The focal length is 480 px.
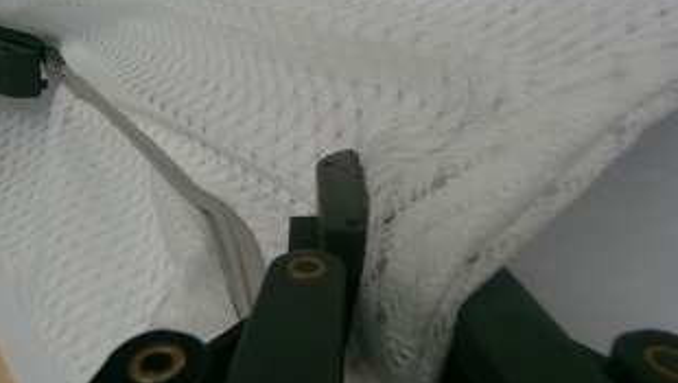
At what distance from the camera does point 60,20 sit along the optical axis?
22.5 centimetres

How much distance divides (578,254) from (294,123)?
8.5 centimetres

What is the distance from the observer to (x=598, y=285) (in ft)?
0.349

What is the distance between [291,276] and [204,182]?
99 mm

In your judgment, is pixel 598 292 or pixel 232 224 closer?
pixel 598 292

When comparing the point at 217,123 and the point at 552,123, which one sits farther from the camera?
the point at 217,123

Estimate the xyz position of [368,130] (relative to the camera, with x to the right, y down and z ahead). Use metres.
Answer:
(0.007, -0.016, 0.123)

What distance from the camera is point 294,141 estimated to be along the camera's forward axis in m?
0.143

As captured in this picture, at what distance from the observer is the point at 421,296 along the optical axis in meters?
0.072

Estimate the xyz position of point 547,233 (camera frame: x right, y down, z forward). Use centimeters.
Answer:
(4.8, 0.9, 11.2)

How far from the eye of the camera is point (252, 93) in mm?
164

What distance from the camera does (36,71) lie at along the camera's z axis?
0.204 metres

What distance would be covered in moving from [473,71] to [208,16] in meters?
0.116

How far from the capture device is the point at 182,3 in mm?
186

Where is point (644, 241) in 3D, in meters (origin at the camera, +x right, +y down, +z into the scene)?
(0.065, 0.011, 0.105)

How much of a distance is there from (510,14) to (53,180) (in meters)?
0.185

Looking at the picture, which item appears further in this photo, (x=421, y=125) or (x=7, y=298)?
(x=7, y=298)

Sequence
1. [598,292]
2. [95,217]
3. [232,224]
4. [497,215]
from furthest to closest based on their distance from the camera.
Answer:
[95,217], [232,224], [598,292], [497,215]

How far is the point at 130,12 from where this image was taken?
8.12 inches

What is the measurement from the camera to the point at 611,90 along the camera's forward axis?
8.4 centimetres

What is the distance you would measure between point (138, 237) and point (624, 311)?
0.482 feet

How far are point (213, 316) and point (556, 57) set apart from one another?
10.2 cm

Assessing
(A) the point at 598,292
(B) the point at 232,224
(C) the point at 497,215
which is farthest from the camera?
(B) the point at 232,224
